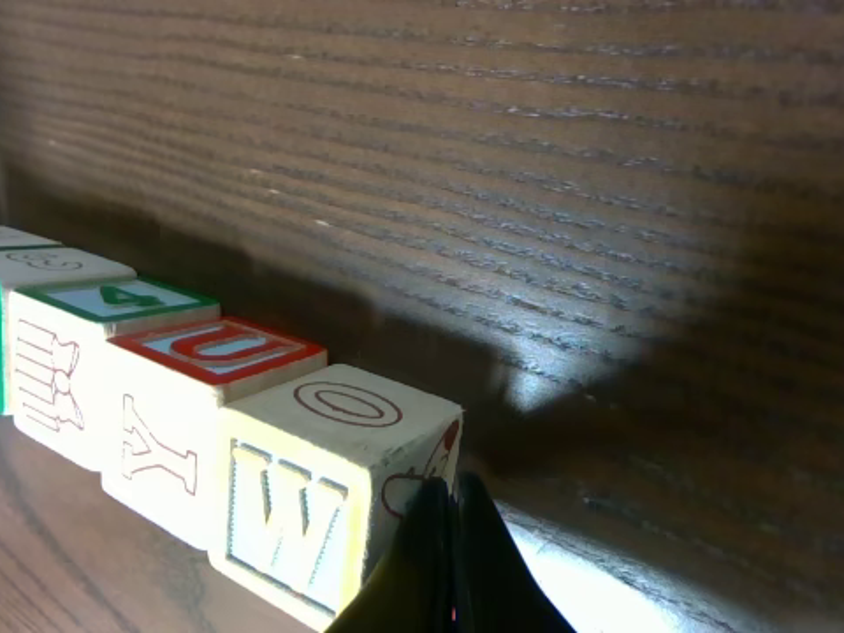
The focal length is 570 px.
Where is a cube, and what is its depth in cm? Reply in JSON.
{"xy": [333, 442], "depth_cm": 8.3}
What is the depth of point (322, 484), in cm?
8.1
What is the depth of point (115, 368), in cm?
9.9
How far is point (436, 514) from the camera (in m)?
0.078
